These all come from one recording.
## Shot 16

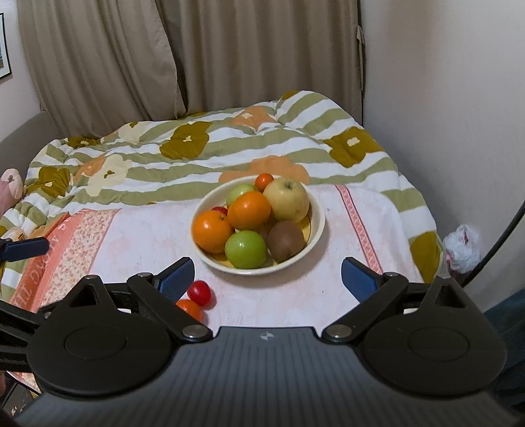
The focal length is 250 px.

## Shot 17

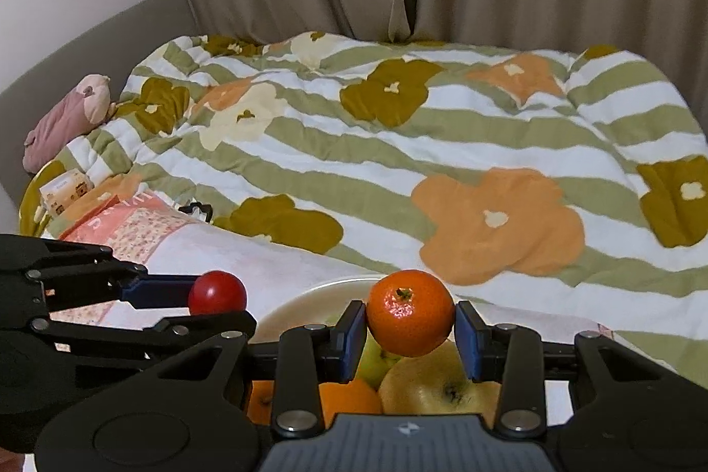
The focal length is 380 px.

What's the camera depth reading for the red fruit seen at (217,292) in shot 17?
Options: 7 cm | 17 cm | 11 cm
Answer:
17 cm
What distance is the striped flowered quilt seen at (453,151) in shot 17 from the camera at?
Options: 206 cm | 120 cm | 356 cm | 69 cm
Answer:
69 cm
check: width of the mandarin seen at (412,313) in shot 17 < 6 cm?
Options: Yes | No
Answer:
Yes
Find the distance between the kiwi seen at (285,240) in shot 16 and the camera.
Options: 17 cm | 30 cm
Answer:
30 cm
